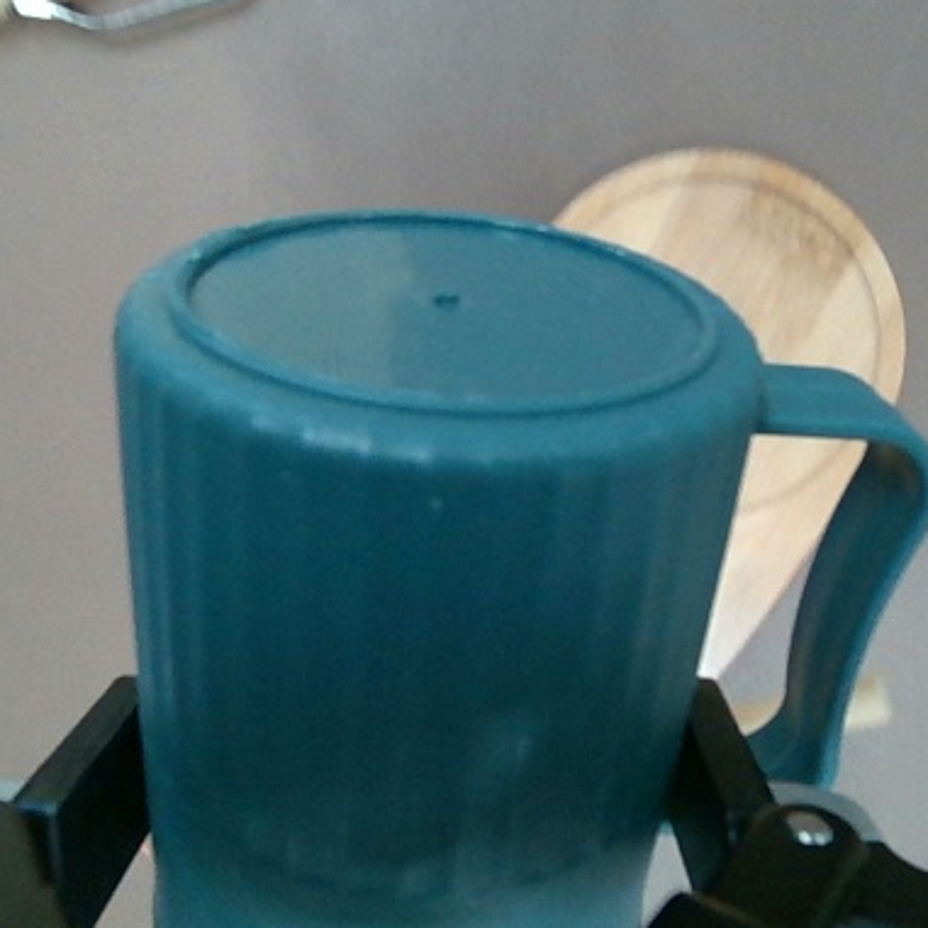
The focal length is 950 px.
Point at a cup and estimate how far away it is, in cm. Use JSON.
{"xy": [434, 446], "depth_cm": 8.7}
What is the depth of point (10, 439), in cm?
37.9
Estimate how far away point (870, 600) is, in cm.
13.6
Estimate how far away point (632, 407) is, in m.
0.095
